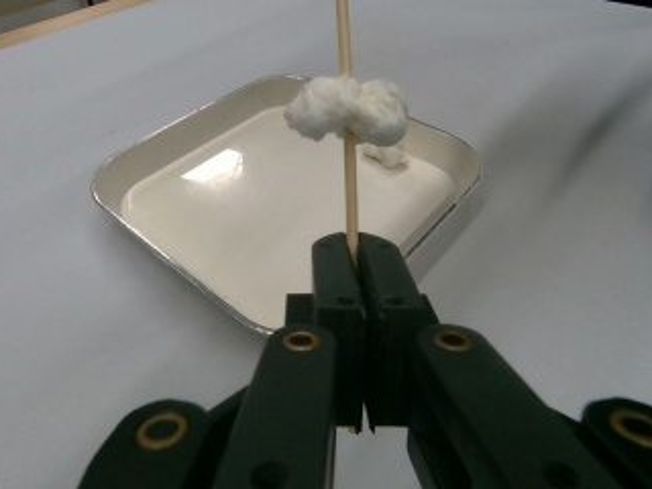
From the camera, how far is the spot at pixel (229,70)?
around 32.3 centimeters

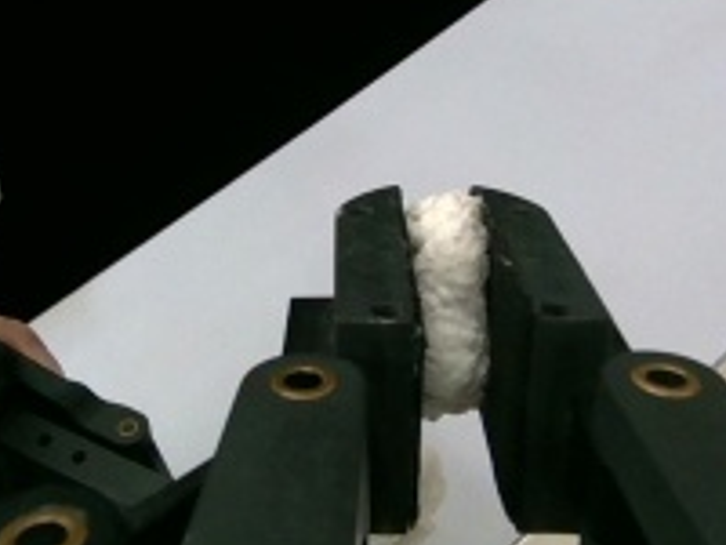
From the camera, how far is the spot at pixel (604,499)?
around 7.9 centimeters

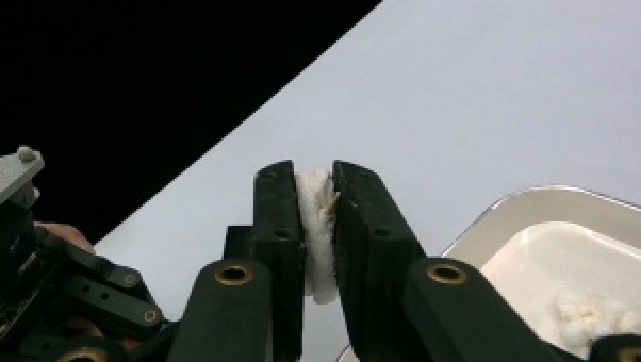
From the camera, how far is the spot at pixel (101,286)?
around 19.8 centimeters

